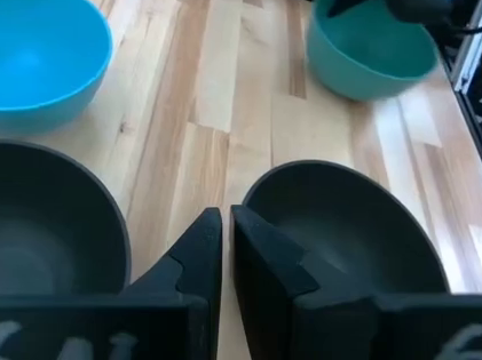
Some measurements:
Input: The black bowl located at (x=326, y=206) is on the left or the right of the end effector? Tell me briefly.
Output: Right for the black bowl located at (x=326, y=206).
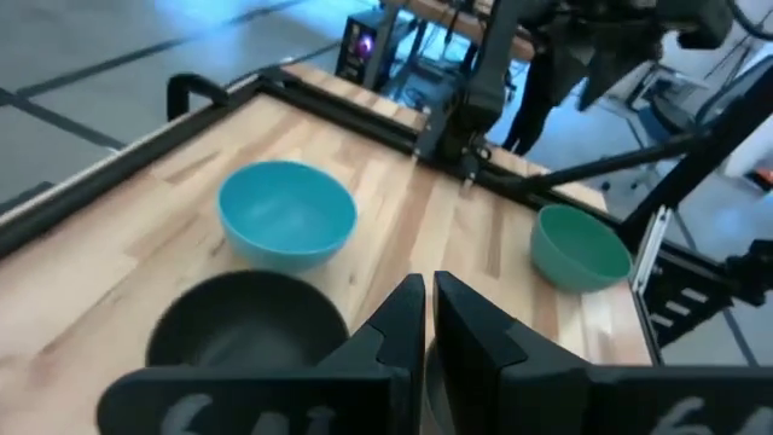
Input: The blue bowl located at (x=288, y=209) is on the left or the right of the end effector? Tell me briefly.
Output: Left for the blue bowl located at (x=288, y=209).
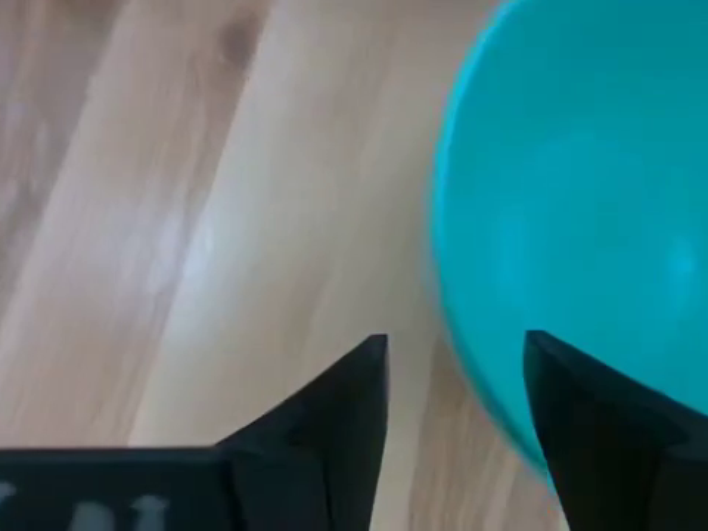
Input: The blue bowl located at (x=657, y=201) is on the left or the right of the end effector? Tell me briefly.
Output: Right for the blue bowl.
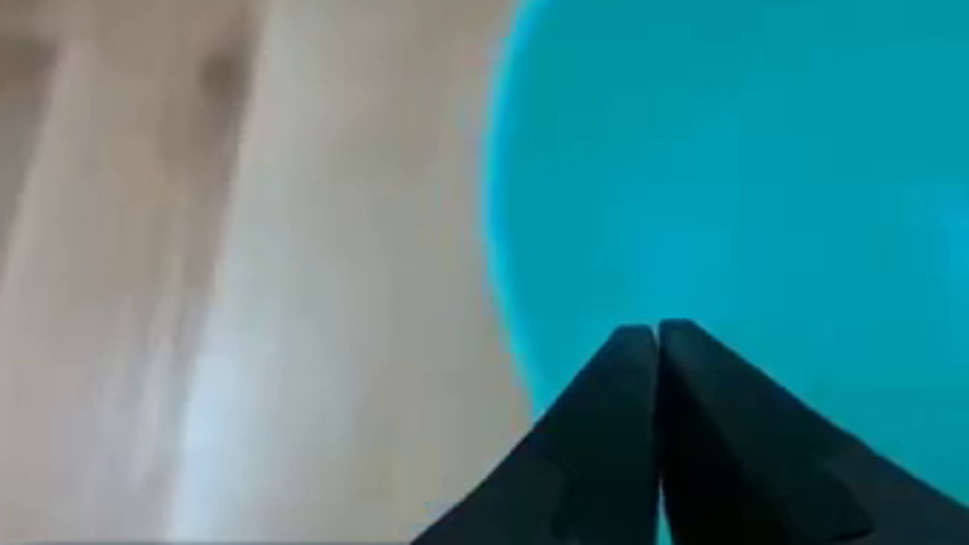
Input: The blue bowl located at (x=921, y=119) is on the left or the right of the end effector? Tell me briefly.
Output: Right for the blue bowl.
